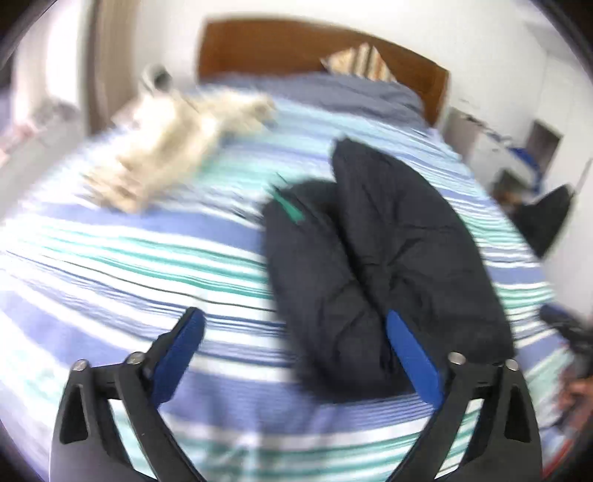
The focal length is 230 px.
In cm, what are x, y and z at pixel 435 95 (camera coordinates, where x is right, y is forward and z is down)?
(99.4, 115.0, -106.8)

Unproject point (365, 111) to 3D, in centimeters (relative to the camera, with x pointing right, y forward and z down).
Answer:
(35.7, 99.5, -68.6)

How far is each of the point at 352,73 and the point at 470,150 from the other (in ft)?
3.228

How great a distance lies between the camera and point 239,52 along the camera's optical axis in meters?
1.088

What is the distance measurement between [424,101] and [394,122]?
0.652 meters

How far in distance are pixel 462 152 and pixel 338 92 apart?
0.982 meters

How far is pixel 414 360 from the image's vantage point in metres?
0.082

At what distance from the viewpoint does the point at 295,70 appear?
1.178m

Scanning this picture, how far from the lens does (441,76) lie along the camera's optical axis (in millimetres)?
1017

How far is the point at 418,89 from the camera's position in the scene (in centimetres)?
120.0

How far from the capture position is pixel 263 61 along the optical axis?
3.724ft

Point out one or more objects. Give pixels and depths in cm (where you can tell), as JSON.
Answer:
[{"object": "dark navy padded jacket", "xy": [389, 252]}, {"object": "cream garment", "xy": [174, 136]}, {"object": "wooden headboard", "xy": [277, 48], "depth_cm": 107.2}, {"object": "striped pillow", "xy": [359, 62], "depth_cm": 109.0}, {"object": "striped bedspread", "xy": [111, 260]}]

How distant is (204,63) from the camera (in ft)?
3.666

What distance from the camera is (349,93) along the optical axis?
3.466ft

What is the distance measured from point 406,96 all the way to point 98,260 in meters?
1.500
